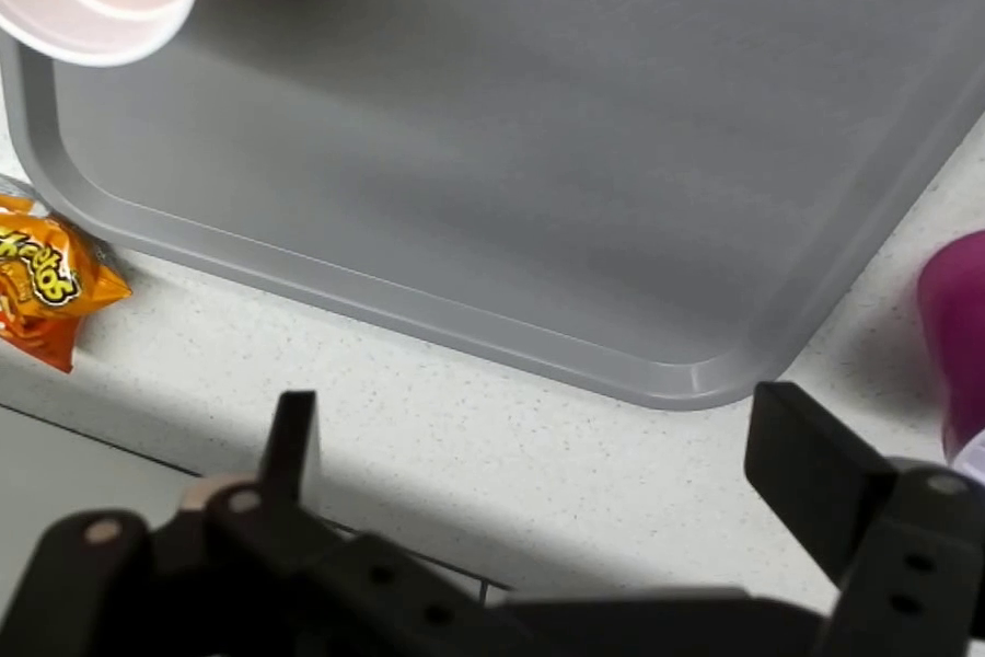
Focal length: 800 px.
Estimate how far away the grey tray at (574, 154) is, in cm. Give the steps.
Real span ≈ 42.9 cm
Edges: (31, 175), (931, 175)
Span in the image = 931 - 31 = 900 px
Distance from the camera = focal length · real span / span in the image = 800 · 42.9 / 900 = 38.1 cm
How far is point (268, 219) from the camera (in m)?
0.44
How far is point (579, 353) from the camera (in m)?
0.44
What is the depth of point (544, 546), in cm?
54.6
